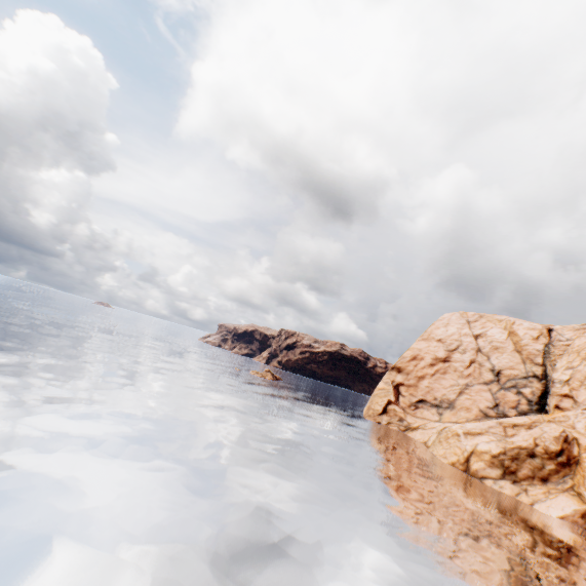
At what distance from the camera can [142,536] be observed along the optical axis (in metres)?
12.7

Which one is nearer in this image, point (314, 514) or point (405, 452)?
point (314, 514)

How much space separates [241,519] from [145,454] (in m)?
7.72

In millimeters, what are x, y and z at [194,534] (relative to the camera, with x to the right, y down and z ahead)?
(-4031, 9971, 13660)

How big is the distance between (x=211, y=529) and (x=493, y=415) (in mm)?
58492

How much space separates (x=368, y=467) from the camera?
29.8 metres

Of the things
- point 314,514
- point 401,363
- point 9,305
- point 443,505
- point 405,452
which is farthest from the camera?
point 9,305

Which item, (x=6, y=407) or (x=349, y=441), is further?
(x=349, y=441)

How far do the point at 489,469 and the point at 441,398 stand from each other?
27.7m

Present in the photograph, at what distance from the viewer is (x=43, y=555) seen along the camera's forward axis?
10.6m

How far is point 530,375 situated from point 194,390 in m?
57.0

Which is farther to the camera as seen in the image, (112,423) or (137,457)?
(112,423)

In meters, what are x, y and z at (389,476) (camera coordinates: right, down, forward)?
(8.54, 16.22, 28.70)

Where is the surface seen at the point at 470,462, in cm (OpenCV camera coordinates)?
(2121, 2026, 3861)

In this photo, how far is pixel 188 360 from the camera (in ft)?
232

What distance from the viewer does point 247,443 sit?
27.0 meters

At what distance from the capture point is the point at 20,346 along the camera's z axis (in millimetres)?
39433

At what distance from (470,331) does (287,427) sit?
5230 cm

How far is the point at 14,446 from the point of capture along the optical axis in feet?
54.6

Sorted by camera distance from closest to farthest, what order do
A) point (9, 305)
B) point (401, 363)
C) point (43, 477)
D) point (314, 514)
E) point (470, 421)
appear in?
1. point (43, 477)
2. point (314, 514)
3. point (470, 421)
4. point (401, 363)
5. point (9, 305)

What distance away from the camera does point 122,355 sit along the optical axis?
5339 cm

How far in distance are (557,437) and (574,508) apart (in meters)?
7.22

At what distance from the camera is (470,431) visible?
42554 mm
